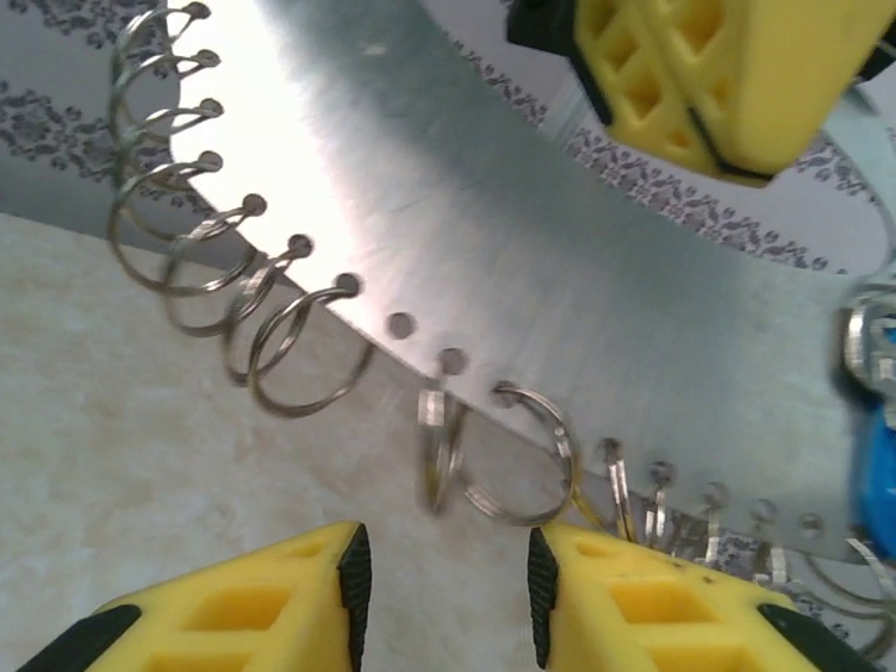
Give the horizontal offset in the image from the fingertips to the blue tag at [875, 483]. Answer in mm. right: 72
